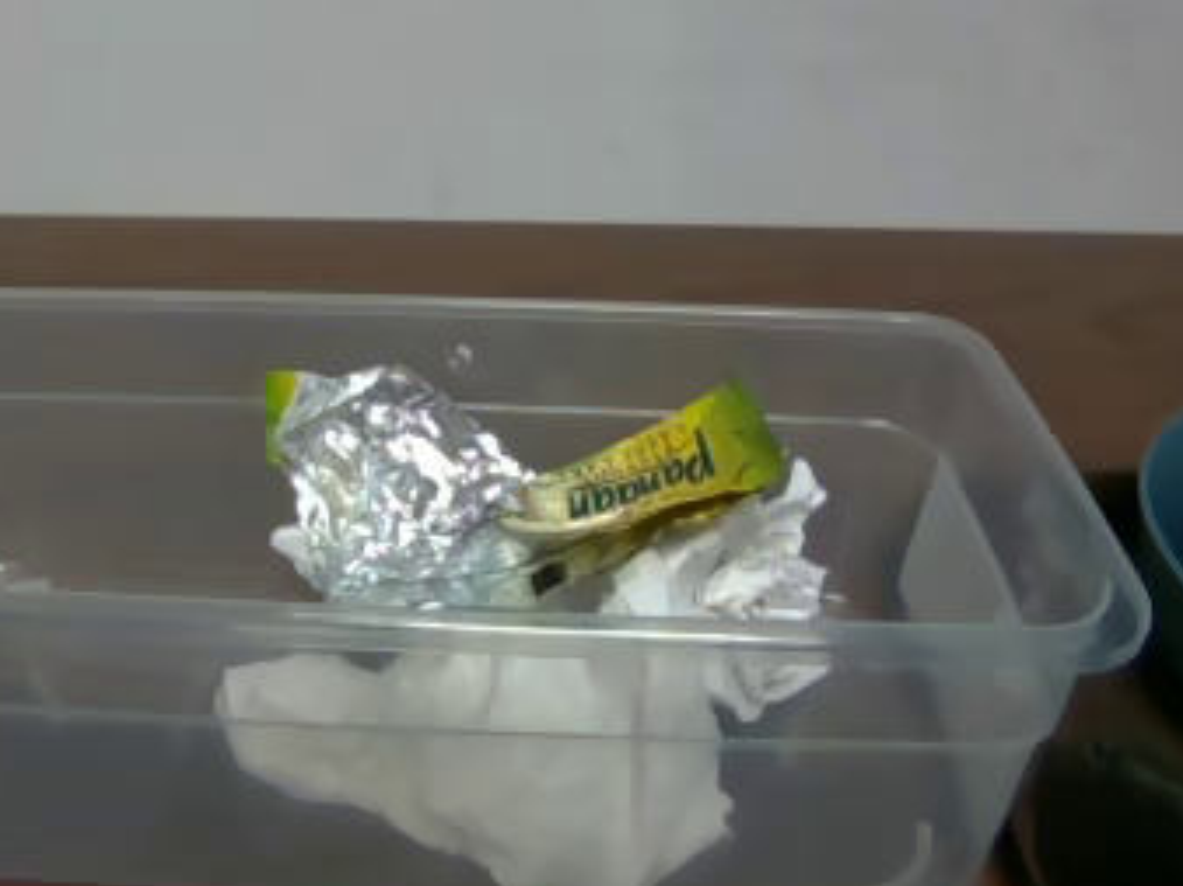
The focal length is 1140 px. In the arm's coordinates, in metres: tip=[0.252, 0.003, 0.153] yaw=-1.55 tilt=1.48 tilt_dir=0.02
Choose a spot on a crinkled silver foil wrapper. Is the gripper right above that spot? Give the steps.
Crinkled silver foil wrapper: pixel (407, 478)
Where the gripper would land: below the image
Offset right in the image: about -0.024 m
Offset up in the image: about 0.195 m
Image right, in the arm's axes = (cos(yaw), sin(yaw)) = (cos(-1.55), sin(-1.55)) = (0.021, -1.000)
Image up, in the arm's axes = (-sin(yaw), cos(yaw)) = (1.000, 0.021)
Move = offset right * image right + offset up * image up = -0.024 * (0.021, -1.000) + 0.195 * (1.000, 0.021) = (0.194, 0.028) m
Goal = tip + move = (0.252, 0.003) + (0.194, 0.028) = (0.446, 0.031) m
Distance to move = sqrt(0.194^2 + 0.028^2) = 0.196 m
Lined up (within 0.02 m)? 0.196 >= 0.02, so no
